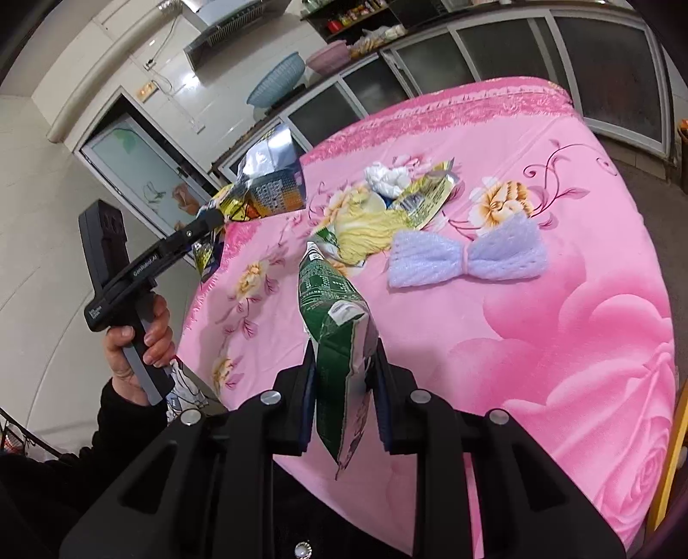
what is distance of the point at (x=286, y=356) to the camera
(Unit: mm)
About 290 mm.
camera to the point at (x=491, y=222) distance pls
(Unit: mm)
About 244 mm.
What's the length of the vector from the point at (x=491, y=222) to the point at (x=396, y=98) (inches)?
About 73.6 in.
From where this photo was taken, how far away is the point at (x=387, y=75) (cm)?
About 146.6 cm.
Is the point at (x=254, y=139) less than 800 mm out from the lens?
Nope.
